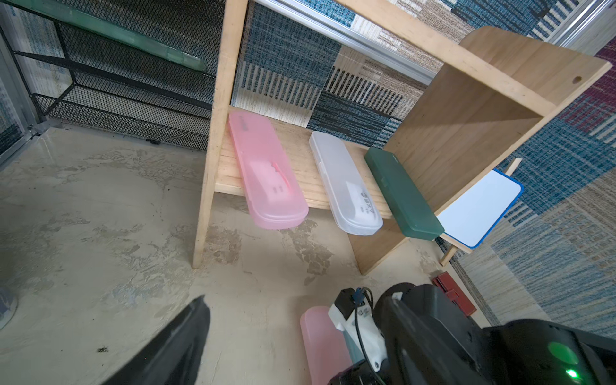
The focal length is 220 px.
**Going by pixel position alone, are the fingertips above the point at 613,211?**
No.

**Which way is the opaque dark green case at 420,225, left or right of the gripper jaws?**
I'm going with right.

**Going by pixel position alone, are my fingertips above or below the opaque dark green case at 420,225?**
The fingertips appear below the opaque dark green case at 420,225 in the frame.

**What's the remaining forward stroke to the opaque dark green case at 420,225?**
Something like 211 mm.

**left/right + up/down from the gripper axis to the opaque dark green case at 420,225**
Move the gripper 191 mm right and 113 mm down.

